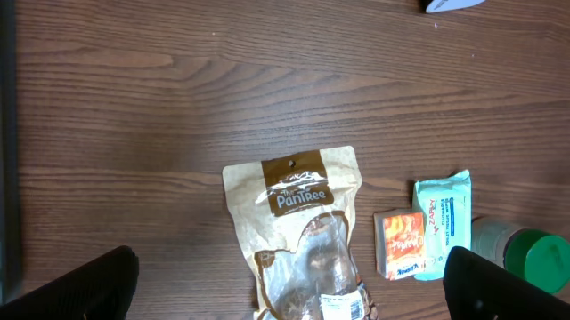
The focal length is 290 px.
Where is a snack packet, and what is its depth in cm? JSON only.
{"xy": [289, 192], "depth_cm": 31.0}
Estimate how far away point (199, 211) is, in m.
0.313
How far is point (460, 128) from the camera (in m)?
0.373
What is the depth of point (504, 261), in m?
0.319
